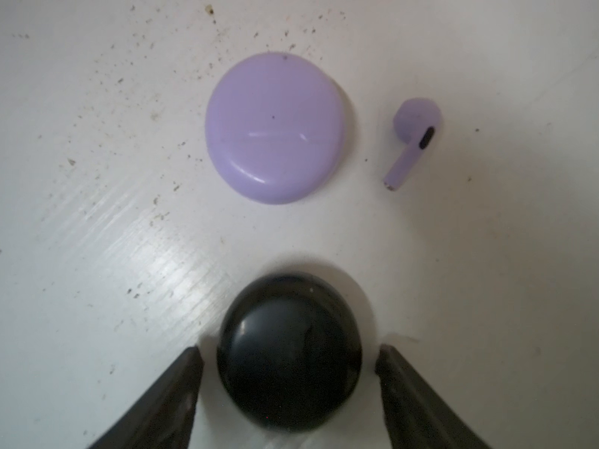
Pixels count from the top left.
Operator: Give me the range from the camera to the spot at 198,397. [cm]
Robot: Roughly 9.6 centimetres.
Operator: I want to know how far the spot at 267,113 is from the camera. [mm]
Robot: Roughly 80 millimetres.
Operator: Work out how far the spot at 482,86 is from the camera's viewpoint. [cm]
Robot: Roughly 10.4 centimetres.
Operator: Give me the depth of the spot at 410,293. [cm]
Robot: Roughly 10.0 centimetres.
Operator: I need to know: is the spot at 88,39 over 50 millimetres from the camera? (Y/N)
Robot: Y.
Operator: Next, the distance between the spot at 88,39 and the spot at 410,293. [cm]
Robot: Roughly 15.9 centimetres.
